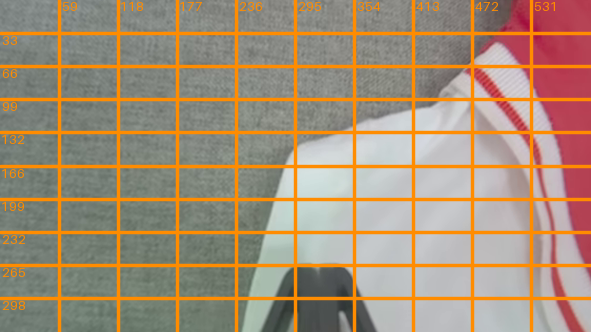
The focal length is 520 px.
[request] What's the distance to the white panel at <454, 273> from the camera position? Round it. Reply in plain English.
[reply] From the viewpoint of this photo, the white panel at <454, 273> is 13 centimetres away.
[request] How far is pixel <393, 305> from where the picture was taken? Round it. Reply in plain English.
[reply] Pixel <393, 305> is at a depth of 12 centimetres.
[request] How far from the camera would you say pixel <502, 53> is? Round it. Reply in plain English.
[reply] The depth at pixel <502, 53> is 14 centimetres.
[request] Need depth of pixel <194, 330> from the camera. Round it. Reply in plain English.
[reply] The z-distance from the camera to pixel <194, 330> is 12 centimetres.
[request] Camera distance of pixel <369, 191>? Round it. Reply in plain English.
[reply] The depth of pixel <369, 191> is 13 centimetres.
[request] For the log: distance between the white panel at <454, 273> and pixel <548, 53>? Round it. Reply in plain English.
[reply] The direct distance between the white panel at <454, 273> and pixel <548, 53> works out to 7 centimetres.
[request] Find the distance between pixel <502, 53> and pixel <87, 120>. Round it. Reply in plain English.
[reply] The real-world distance between pixel <502, 53> and pixel <87, 120> is approximately 11 centimetres.
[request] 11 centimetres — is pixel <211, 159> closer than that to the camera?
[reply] no
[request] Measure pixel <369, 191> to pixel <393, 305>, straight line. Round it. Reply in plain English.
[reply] Pixel <369, 191> and pixel <393, 305> are 3 centimetres apart.
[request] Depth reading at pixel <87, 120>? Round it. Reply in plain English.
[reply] Relative to the camera, pixel <87, 120> sits at a depth of 13 centimetres.
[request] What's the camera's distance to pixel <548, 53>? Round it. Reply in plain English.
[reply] Pixel <548, 53> is at a depth of 14 centimetres.
